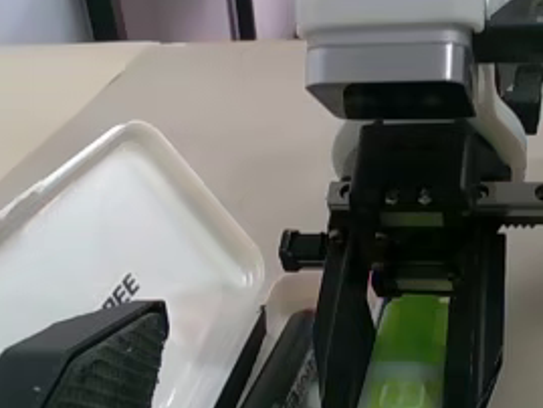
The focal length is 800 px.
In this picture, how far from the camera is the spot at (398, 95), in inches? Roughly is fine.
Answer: 9
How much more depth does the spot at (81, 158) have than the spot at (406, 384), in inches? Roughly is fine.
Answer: 2
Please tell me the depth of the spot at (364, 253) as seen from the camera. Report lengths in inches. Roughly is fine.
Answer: 10
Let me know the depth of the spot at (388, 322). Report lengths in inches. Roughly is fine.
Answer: 10
